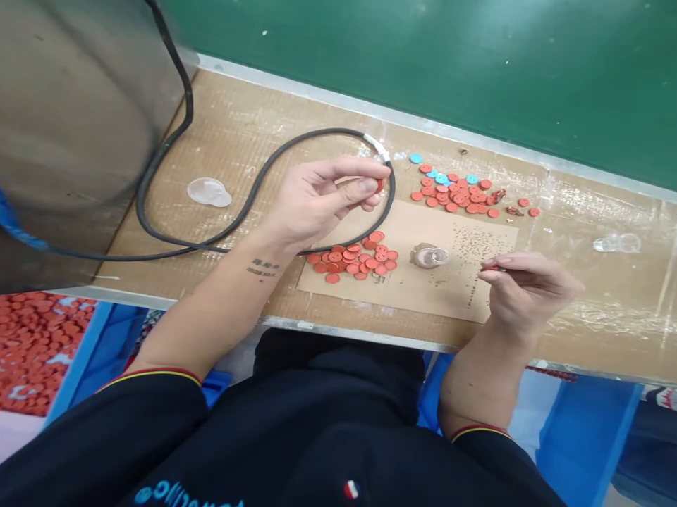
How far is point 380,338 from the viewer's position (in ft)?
0.979

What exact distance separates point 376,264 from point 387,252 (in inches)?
1.02

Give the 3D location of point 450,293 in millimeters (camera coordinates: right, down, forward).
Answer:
(159, 75, 303)

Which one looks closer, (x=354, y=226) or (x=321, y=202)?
(x=321, y=202)

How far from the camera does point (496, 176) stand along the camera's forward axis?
321mm

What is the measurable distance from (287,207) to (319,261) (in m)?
0.131

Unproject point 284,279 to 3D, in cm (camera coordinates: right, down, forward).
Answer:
(-7.0, 4.5, 29.4)

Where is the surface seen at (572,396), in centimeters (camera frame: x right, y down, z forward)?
(61.7, 49.8, 54.0)

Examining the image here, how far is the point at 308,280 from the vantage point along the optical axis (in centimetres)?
29.1

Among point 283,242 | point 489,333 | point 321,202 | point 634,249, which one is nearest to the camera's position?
point 321,202

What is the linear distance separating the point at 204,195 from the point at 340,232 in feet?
0.553

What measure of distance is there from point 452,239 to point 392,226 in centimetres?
9.1

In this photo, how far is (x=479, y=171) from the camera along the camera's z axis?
318 millimetres

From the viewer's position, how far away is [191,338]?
0.222m

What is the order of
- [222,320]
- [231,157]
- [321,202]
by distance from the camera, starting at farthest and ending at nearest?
[231,157] > [222,320] > [321,202]

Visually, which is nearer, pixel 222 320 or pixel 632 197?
pixel 222 320

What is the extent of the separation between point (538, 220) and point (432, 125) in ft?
0.827

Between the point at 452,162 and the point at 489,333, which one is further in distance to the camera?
the point at 452,162

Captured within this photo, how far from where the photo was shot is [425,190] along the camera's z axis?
1.010 ft

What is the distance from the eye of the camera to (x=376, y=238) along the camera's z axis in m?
0.295

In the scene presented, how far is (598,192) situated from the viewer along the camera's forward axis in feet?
1.117

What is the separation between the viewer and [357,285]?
0.964 feet

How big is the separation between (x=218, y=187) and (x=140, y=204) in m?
0.097
